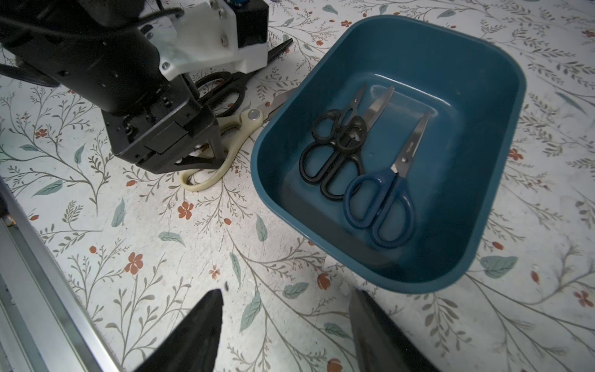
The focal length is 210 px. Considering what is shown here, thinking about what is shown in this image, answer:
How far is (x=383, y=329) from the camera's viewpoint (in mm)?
67

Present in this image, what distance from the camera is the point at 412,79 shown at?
25.9cm

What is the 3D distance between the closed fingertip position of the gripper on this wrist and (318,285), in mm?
102

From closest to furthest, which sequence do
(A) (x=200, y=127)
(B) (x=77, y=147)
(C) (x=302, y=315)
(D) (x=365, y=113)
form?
(A) (x=200, y=127) → (C) (x=302, y=315) → (D) (x=365, y=113) → (B) (x=77, y=147)

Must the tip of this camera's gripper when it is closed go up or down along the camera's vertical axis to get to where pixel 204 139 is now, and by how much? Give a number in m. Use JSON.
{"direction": "up", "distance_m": 0.083}

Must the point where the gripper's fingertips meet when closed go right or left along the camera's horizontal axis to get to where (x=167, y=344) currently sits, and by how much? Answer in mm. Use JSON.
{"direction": "left", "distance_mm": 38}

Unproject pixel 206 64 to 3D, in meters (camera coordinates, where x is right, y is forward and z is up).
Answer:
(-0.060, 0.154, 0.081)

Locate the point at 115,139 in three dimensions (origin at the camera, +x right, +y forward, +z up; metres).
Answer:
(-0.117, 0.142, 0.027)

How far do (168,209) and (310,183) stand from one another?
0.156 m

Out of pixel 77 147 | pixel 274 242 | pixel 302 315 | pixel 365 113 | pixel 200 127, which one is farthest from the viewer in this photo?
pixel 77 147

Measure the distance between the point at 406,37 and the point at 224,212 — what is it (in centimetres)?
27.2

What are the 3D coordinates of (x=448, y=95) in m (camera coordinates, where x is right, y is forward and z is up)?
(0.189, 0.245, 0.095)

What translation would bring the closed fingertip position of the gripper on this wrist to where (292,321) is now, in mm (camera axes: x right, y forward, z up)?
(3, 82, -60)

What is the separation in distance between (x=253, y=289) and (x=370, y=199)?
0.454 ft

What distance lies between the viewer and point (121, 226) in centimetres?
22.3

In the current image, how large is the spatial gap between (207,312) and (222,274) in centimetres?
12.5

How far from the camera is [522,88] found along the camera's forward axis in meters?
0.176

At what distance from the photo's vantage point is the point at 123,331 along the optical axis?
0.183 meters

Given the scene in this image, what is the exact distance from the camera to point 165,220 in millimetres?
223

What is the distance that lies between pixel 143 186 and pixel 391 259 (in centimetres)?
27.2

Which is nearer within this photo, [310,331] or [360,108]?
[310,331]

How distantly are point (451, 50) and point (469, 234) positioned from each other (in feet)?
0.630

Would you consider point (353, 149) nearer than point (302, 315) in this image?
No

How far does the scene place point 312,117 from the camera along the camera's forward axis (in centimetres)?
23.5

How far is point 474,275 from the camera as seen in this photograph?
0.182 m

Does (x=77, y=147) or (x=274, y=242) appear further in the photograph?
(x=77, y=147)

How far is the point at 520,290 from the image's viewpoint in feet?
0.573
